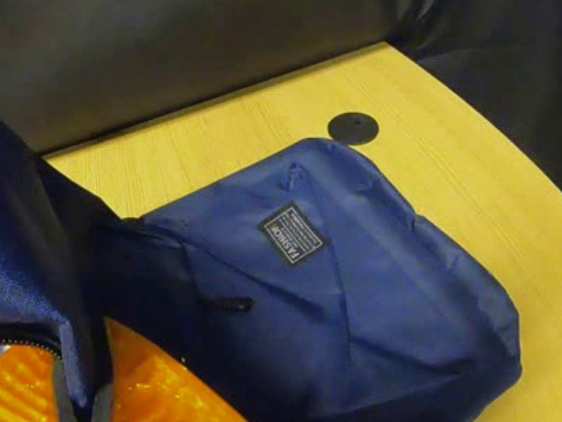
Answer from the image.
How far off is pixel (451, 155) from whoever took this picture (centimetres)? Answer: 38.0 centimetres, roughly.
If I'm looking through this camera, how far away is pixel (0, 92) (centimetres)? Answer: About 36.4 centimetres.
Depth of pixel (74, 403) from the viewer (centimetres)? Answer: I'd say 8.9 centimetres.
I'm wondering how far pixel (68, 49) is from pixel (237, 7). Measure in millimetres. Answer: Roughly 175 millimetres.
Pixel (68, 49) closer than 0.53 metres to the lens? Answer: Yep.
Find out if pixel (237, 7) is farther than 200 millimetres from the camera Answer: Yep.
